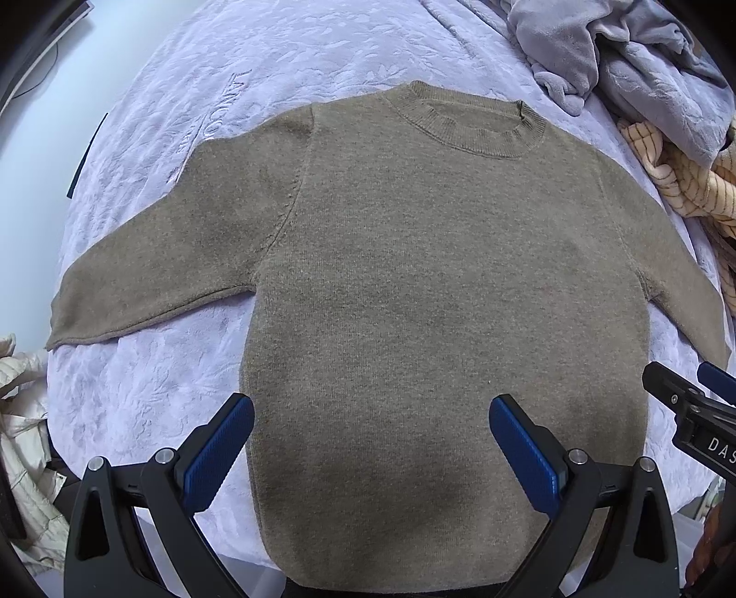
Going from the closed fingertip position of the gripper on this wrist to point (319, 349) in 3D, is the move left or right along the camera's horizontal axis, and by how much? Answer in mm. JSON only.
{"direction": "left", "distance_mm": 38}

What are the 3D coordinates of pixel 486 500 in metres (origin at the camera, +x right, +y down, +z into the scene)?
(0.108, 0.174, 0.197)

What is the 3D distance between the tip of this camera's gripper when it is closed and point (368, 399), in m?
0.094

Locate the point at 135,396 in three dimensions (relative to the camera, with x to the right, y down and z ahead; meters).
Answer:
(-0.261, 0.099, 0.227)

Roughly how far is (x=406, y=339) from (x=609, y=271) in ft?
0.761

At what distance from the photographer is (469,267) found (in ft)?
0.745

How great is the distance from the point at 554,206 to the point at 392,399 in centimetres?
24.4

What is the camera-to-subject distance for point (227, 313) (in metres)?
0.232

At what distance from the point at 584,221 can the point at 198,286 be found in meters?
0.397

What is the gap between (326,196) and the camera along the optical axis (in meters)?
0.237

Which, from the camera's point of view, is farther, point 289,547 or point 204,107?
point 204,107

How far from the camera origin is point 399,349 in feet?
0.725

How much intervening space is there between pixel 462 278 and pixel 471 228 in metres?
0.047

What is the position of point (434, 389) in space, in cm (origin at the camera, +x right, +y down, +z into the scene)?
(5.4, 6.6, 21.9)

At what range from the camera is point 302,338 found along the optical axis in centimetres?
22.2

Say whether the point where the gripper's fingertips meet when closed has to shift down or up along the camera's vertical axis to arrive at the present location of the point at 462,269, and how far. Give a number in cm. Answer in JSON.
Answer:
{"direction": "up", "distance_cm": 6.8}

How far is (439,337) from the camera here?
22.2cm

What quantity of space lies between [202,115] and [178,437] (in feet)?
1.288

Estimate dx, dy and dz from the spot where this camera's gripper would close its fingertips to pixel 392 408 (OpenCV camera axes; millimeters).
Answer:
(20, 45, 87)

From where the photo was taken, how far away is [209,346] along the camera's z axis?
0.754ft

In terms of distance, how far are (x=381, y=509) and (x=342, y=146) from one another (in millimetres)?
337

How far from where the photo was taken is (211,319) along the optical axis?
23.2 cm

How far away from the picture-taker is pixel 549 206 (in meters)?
0.228
